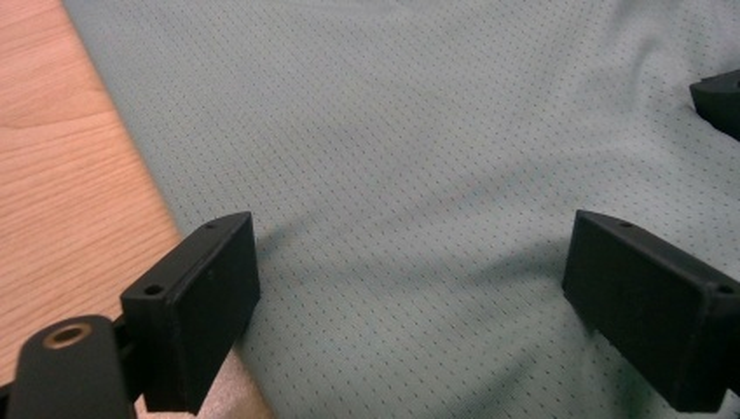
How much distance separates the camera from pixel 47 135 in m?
0.13

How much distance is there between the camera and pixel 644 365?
6.9 cm

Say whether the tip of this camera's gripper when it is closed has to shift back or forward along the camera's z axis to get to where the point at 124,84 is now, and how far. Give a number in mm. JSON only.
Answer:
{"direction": "forward", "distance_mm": 25}

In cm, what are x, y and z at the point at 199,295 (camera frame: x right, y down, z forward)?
(-2.9, 1.5, 6.5)

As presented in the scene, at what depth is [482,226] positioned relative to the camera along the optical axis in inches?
3.79

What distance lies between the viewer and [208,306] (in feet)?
0.22

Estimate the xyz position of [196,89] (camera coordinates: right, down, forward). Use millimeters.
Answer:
(-58, -40, 125)

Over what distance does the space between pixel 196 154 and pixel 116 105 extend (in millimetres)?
53

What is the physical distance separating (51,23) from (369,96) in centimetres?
14.2

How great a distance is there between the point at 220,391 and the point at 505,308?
0.07 meters

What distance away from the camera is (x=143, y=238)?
0.11 meters

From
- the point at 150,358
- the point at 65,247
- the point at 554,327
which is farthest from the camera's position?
the point at 65,247

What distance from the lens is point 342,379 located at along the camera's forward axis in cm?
8.1

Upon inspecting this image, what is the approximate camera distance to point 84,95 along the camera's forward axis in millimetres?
137

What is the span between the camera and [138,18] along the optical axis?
15.4cm

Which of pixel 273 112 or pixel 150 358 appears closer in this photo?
pixel 150 358

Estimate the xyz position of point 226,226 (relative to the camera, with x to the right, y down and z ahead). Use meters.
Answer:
(-0.031, 0.003, 0.081)

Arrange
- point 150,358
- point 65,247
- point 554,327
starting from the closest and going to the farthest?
point 150,358
point 554,327
point 65,247

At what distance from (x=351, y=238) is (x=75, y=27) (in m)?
0.15

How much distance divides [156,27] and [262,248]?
4.60 inches

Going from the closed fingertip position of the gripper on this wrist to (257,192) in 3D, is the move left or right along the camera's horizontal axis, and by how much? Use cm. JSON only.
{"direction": "left", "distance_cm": 4.0}

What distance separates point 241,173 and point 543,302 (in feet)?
0.28

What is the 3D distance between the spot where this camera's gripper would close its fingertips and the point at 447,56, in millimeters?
67

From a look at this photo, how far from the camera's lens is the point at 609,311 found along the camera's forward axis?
0.08 metres

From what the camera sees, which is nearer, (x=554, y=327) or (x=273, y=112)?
(x=554, y=327)

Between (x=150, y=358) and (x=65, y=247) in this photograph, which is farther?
(x=65, y=247)

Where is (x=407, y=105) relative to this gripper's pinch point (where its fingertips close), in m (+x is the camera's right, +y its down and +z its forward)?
(0.002, -0.040, 0.007)
